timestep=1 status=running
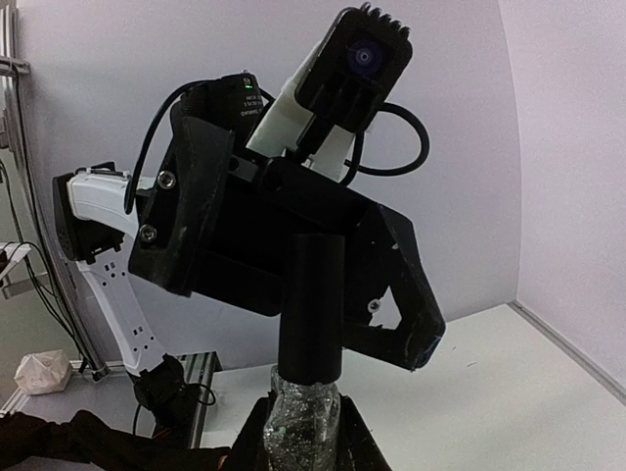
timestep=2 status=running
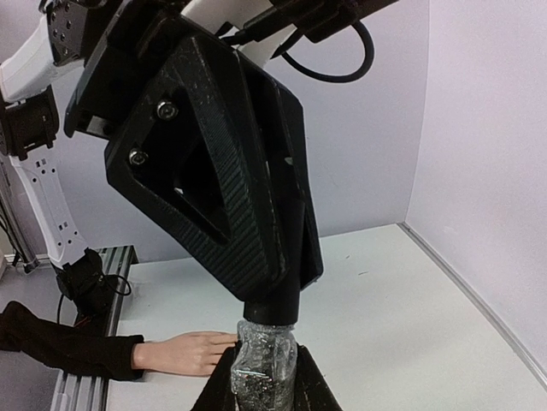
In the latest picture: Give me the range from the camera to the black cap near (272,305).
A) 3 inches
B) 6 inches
A
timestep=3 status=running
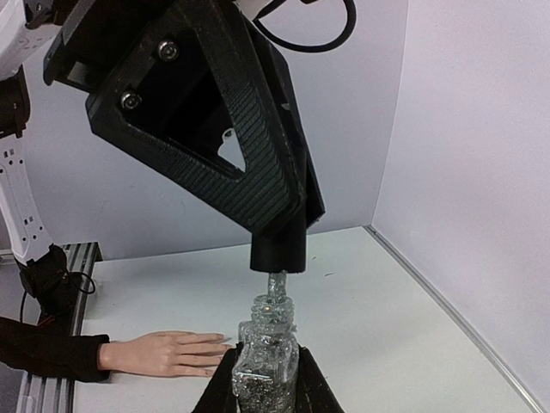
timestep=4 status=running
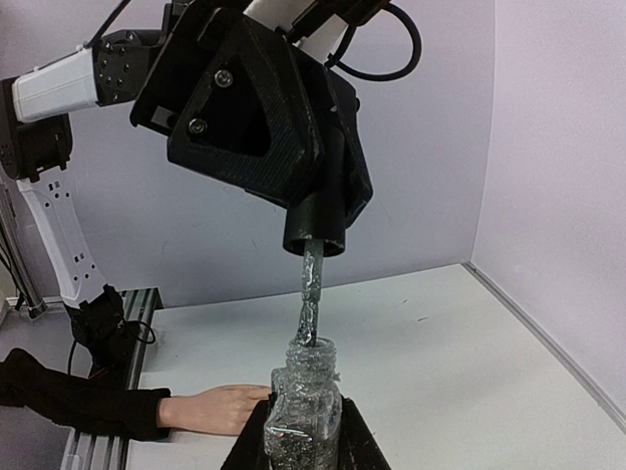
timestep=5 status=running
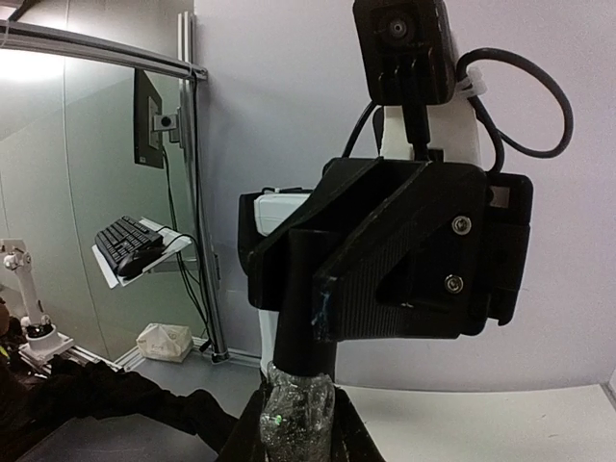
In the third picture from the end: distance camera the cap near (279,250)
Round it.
3 inches.
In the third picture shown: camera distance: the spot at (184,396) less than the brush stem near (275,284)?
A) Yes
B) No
B
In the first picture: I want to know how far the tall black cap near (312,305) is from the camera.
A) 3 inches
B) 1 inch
A
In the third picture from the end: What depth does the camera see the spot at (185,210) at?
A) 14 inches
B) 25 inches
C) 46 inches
B
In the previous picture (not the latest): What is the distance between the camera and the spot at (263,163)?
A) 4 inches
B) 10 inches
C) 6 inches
A
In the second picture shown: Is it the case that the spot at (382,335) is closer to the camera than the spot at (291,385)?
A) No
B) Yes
A
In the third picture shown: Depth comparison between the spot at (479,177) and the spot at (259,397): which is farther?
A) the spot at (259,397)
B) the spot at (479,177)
B
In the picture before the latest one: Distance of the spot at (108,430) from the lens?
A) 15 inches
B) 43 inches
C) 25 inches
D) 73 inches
A
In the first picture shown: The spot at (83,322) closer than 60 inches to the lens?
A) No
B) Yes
B
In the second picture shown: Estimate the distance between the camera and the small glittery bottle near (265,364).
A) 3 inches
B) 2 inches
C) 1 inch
A
